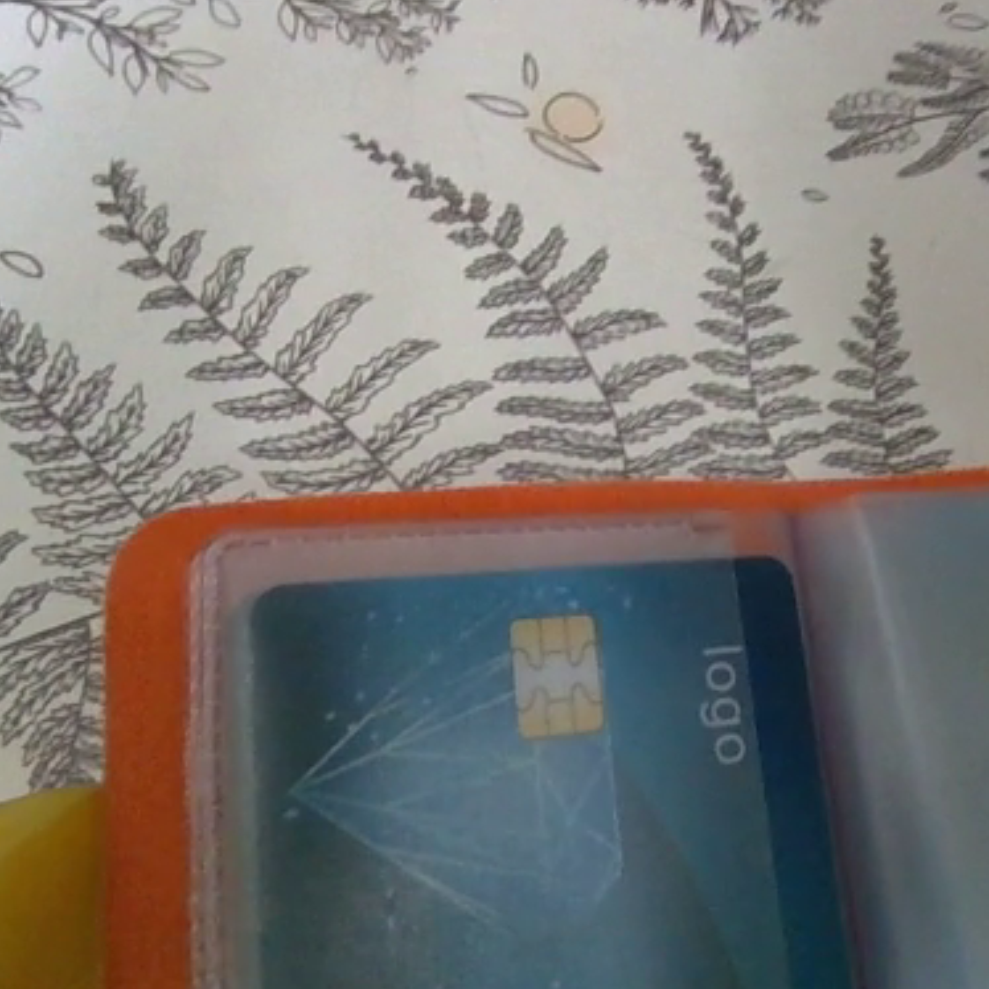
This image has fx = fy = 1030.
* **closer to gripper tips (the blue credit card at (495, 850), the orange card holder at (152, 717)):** The blue credit card
